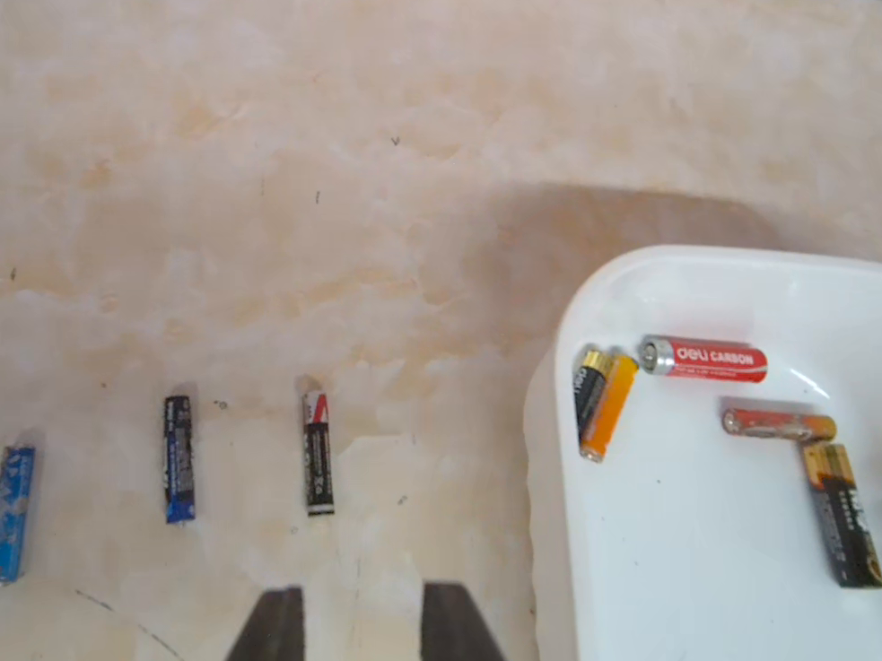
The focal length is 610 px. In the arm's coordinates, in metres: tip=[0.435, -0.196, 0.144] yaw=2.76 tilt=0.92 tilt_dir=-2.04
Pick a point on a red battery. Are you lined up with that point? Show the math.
Red battery: pixel (700, 359)
Spot straight below the gripper: (313, 597)
Gap right in the picture ~ 0.155 m
Gap up in the picture ~ 0.083 m
Picture right, in the arm's axes = (cos(yaw), sin(yaw)) = (cos(2.76), sin(2.76)) = (-0.928, 0.372)
Picture up, in the arm's axes = (-sin(yaw), cos(yaw)) = (-0.372, -0.928)
Move = gap right * picture right + gap up * picture up = 0.155 * (-0.928, 0.372) + 0.083 * (-0.372, -0.928) = (-0.175, -0.019) m
Goal = tip + move = (0.435, -0.196) + (-0.175, -0.019) = (0.260, -0.215) m
Distance to move = sqrt((-0.175)**2 + (-0.019)**2) = 0.176 m
Lined up (within 0.02 m)? 0.176 >= 0.02, so no
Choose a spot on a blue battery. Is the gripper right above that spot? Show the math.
Blue battery: pixel (5, 542)
Spot straight below the gripper: (313, 597)
Gap right in the picture ~ -0.105 m
Gap up in the picture ~ 0.016 m
Picture right, in the arm's axes = (cos(yaw), sin(yaw)) = (cos(2.76), sin(2.76)) = (-0.928, 0.372)
Picture up, in the arm's axes = (-sin(yaw), cos(yaw)) = (-0.372, -0.928)
Move = gap right * picture right + gap up * picture up = -0.105 * (-0.928, 0.372) + 0.016 * (-0.372, -0.928) = (0.091, -0.054) m
Goal = tip + move = (0.435, -0.196) + (0.091, -0.054) = (0.526, -0.250) m
Distance to move = sqrt(0.091**2 + (-0.054)**2) = 0.106 m
Lined up (within 0.02 m)? 0.106 >= 0.02, so no
